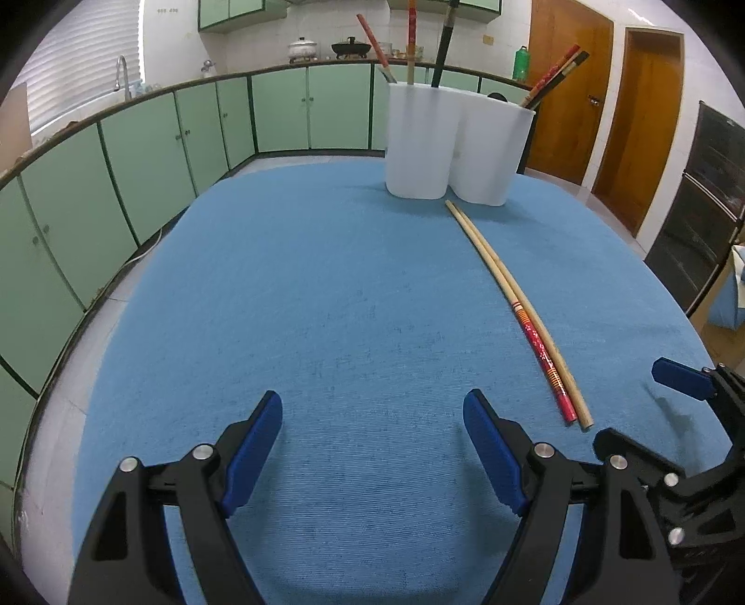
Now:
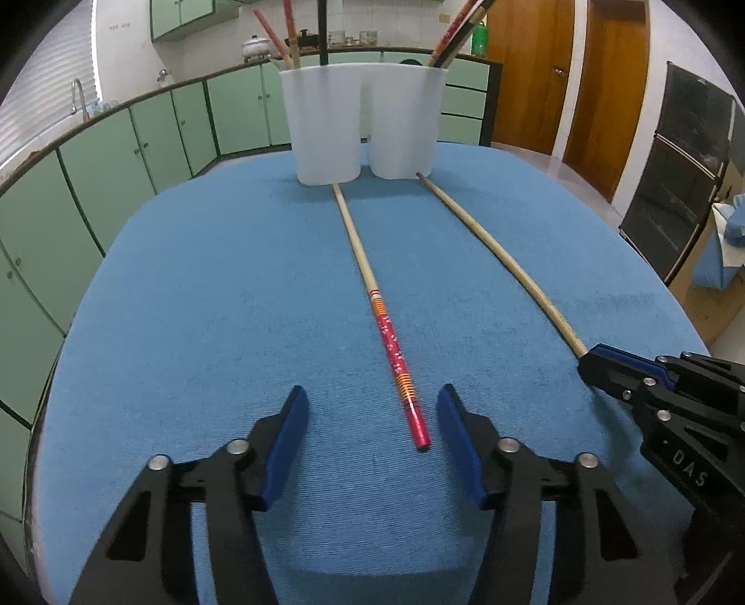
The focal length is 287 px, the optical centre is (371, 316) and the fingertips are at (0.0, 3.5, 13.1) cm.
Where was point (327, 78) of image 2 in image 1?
[437, 99]
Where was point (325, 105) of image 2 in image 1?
[429, 125]
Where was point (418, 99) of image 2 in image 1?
[508, 134]
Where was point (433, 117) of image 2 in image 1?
[516, 151]
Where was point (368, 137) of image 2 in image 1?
[456, 160]
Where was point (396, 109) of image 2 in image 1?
[488, 139]
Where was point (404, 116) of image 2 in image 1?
[494, 147]
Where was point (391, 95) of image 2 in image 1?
[485, 126]
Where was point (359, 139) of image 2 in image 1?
[450, 161]
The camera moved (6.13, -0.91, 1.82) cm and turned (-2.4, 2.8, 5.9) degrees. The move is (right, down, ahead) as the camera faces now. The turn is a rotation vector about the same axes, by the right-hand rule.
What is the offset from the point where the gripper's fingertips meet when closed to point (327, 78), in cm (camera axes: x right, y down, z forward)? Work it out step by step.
Same point in image 1: (437, 99)
Lens distortion: too large to triangulate
Depth ≈ 16.7 cm
Right of the camera ≈ -3.5 cm
Down from the camera ≈ -19.0 cm
From the fingertips = (right, down, depth) - fingertips = (-3.5, -19.0, 16.7) - (0.0, 3.5, 13.1) = (-3.5, -22.5, 3.6) cm
Is that point where the fingertips would close? no
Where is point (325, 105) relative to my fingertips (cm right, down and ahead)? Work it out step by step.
Same point in image 1: (429, 125)
Lens distortion: too large to triangulate
Depth ≈ 18.8 cm
Right of the camera ≈ -3.9 cm
Down from the camera ≈ -17.5 cm
From the fingertips = (right, down, depth) - fingertips = (-3.9, -17.5, 18.8) - (0.0, 3.5, 13.1) = (-3.9, -21.0, 5.7) cm
Is that point where the fingertips would close? no
